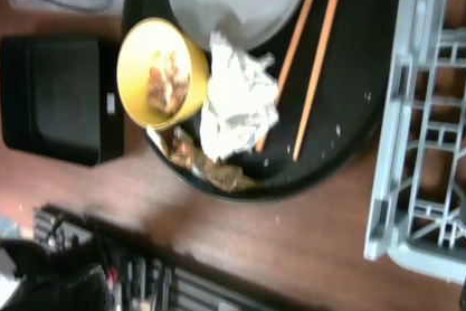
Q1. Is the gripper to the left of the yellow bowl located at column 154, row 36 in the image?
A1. Nope.

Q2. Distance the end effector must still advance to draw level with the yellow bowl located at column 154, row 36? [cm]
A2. 37.8

